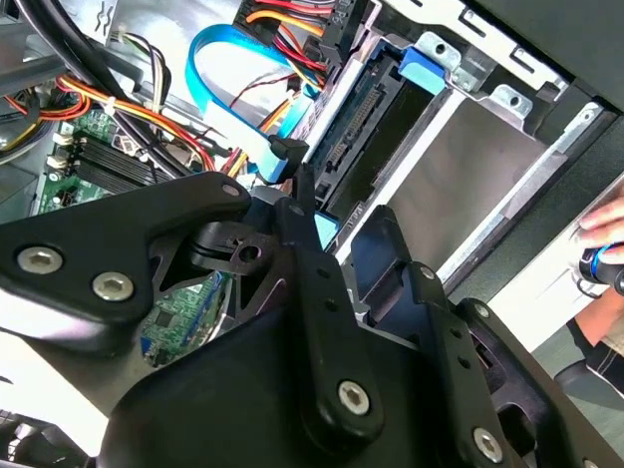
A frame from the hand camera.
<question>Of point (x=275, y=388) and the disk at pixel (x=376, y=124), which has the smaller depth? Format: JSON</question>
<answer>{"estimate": "point (x=275, y=388)"}</answer>
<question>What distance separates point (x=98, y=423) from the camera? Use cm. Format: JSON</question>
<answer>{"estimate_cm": 6.1}</answer>
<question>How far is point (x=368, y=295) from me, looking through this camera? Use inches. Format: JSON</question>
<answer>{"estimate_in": 5.2}</answer>
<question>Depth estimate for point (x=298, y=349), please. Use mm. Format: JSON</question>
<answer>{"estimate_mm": 75}</answer>
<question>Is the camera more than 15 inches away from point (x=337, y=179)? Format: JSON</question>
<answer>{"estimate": false}</answer>
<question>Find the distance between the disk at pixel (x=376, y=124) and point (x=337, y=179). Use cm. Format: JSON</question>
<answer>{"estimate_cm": 2.8}</answer>
